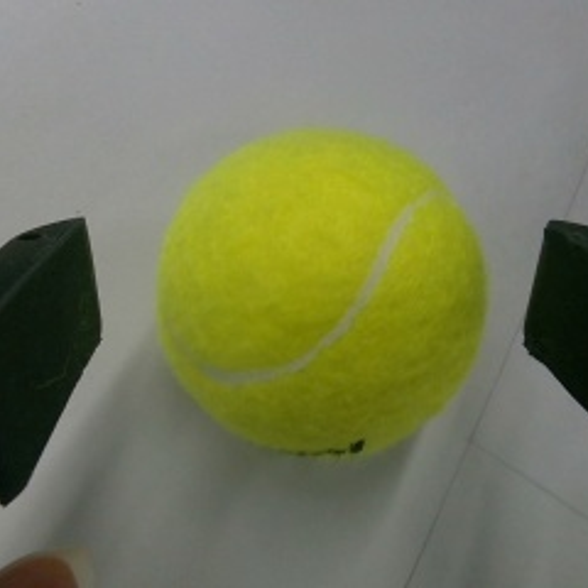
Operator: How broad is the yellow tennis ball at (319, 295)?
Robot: 2.3 inches.
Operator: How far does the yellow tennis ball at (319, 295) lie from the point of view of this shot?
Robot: 3.2 inches.
